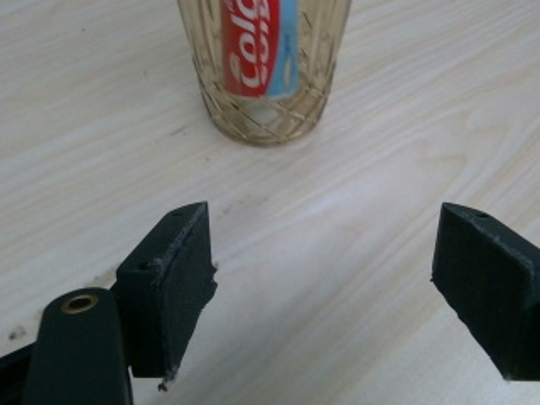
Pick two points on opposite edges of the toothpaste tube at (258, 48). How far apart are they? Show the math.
Physical span ≈ 3.1 cm
Opposite edges: (223, 48), (296, 48)
Apparent span = 296 - 223 = 73 px
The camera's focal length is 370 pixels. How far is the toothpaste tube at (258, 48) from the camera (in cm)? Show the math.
Distance = focal length * physical span / apparent span = 370 * 3.1 / 73 = 15.7 cm
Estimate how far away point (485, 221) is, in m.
0.086
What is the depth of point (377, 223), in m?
0.182
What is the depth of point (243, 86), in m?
0.167
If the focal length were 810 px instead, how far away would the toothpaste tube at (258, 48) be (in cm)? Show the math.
Distance = focal length * physical span / apparent span = 810 * 3.1 / 73 = 34.4 cm
